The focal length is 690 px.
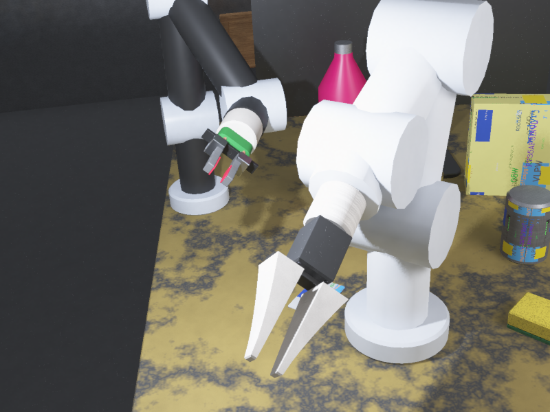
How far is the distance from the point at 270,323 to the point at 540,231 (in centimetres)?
58.4

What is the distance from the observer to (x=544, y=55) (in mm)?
1342

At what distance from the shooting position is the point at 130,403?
209.0 centimetres

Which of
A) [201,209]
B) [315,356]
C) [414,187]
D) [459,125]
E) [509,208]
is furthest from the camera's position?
[459,125]

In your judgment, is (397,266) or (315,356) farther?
(315,356)

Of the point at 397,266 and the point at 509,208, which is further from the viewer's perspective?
the point at 509,208

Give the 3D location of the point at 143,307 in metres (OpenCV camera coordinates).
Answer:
(-0.482, 0.371, 2.512)

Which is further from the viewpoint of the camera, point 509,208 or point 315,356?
point 509,208

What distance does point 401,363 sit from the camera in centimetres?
90.9

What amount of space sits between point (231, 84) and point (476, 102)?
17.55 inches

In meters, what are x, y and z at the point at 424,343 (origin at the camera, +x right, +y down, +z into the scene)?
(0.195, 0.180, 0.897)

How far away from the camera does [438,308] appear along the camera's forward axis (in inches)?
37.56

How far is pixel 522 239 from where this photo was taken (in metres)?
1.071

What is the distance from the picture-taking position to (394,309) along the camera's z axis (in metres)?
0.903

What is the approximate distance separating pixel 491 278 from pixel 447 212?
273 mm

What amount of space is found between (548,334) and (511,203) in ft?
0.743

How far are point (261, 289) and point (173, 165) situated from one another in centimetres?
85.3

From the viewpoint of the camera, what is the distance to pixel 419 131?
0.782 meters

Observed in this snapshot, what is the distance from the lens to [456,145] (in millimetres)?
1508

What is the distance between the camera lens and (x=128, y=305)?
2.528 metres

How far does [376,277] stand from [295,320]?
23.5 cm

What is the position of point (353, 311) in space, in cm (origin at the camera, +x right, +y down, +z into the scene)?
(11.0, 14.7, 95.9)

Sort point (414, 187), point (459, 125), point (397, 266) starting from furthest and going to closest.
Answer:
point (459, 125)
point (397, 266)
point (414, 187)
